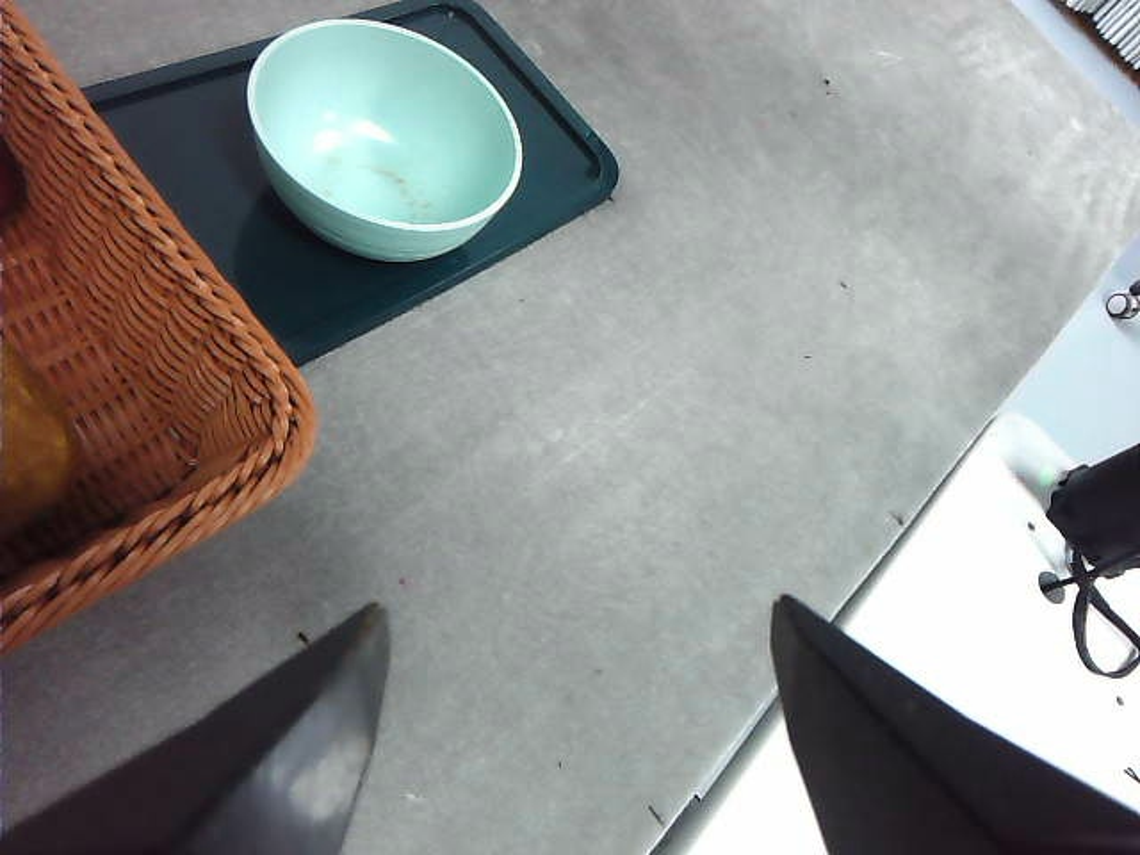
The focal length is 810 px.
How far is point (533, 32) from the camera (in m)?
0.520
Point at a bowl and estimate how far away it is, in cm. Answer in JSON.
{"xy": [383, 134], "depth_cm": 42.3}
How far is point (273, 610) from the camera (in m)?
0.311
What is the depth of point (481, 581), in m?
0.347
